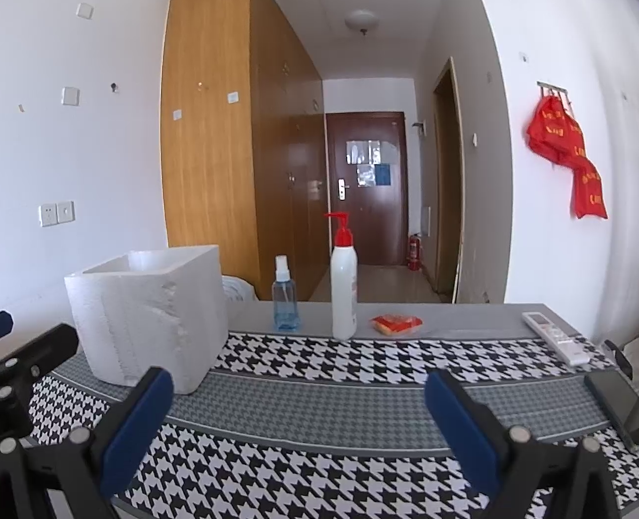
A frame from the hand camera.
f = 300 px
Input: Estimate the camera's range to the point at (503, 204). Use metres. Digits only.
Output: 1.30
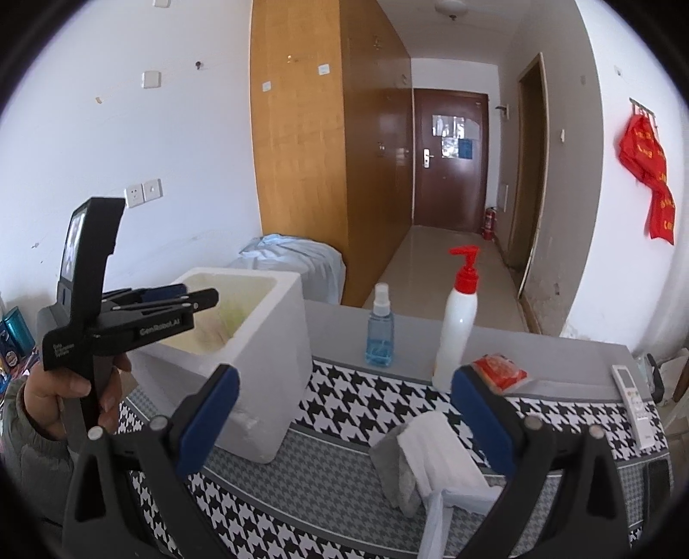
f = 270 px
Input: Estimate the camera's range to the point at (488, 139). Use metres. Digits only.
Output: 2.69
